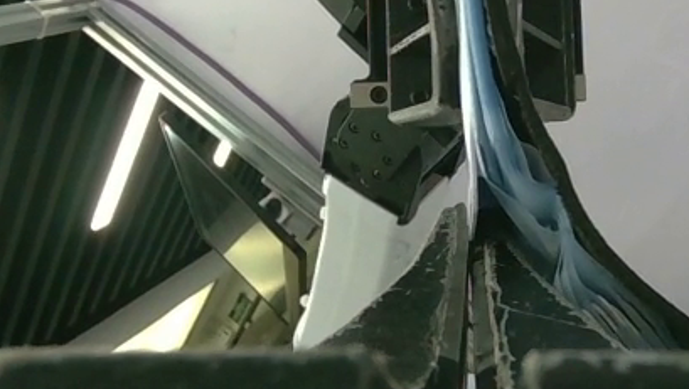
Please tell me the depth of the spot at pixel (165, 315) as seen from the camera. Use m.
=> 4.73
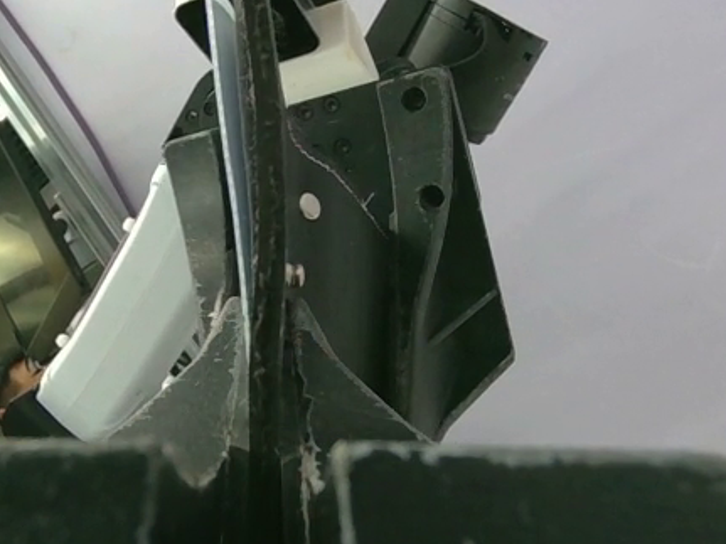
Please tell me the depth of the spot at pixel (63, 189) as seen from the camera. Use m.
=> 0.75
